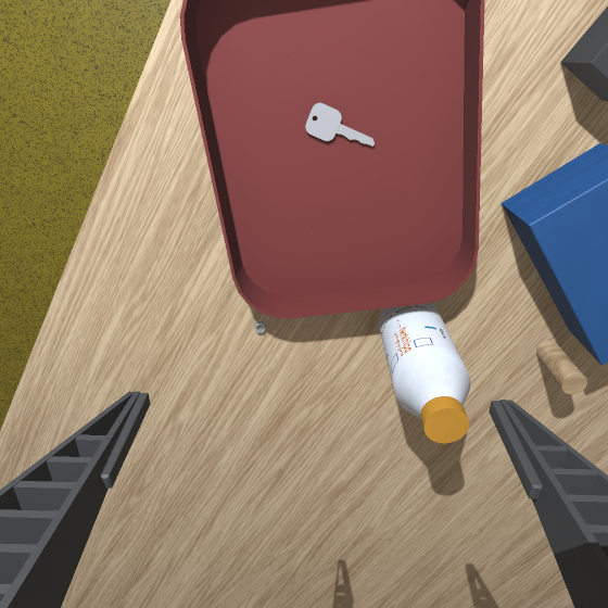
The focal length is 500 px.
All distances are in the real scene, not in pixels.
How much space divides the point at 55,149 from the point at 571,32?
962 millimetres

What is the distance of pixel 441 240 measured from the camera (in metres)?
0.42

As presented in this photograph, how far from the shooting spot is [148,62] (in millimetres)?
368

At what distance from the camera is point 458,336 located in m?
0.47

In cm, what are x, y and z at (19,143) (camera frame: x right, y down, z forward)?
(-57.5, -32.3, 100.8)

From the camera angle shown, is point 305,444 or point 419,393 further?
point 305,444

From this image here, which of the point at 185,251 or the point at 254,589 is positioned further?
the point at 254,589

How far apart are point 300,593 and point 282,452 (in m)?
0.24

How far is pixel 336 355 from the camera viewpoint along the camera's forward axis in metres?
0.48

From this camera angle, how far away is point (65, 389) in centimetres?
50.2

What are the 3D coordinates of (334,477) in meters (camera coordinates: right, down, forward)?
(0.034, 0.190, 0.550)

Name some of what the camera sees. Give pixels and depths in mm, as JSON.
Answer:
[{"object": "bottle", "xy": [426, 369], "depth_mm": 357}, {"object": "key", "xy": [331, 125], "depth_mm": 379}, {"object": "box", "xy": [571, 242], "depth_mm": 362}, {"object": "cylinder", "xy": [561, 367], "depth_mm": 432}, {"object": "tray", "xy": [341, 190], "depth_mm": 405}, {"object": "nut", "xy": [260, 329], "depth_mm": 465}]

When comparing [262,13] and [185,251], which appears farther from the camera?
[185,251]

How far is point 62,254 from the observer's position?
1114 millimetres

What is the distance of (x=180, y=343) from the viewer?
0.48 m

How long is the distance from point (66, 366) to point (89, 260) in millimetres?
120

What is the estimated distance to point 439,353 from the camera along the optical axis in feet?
1.20

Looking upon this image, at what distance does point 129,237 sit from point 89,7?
0.71m
